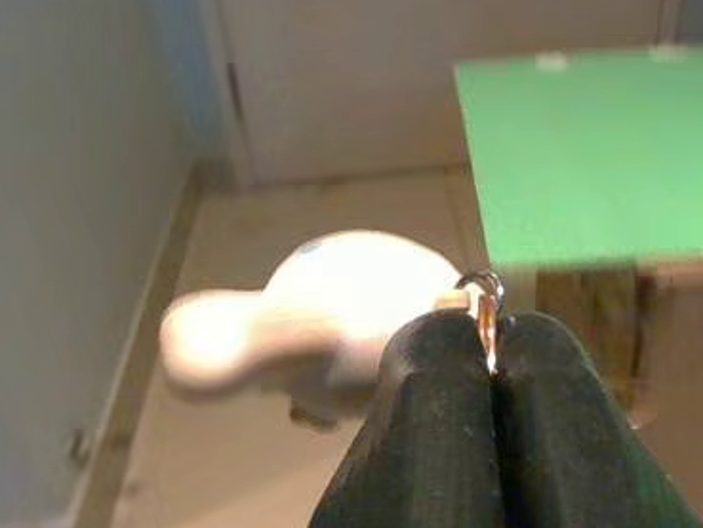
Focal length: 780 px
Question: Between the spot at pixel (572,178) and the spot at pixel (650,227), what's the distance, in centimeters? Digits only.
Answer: 9.4

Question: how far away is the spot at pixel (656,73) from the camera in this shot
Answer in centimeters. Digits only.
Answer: 82.8

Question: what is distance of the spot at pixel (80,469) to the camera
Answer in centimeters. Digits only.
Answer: 95.0

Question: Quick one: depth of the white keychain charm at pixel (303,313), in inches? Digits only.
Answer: 4.2

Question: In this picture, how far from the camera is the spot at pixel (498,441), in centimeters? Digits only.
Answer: 7.0

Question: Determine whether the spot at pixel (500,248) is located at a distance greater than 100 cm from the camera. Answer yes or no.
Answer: No

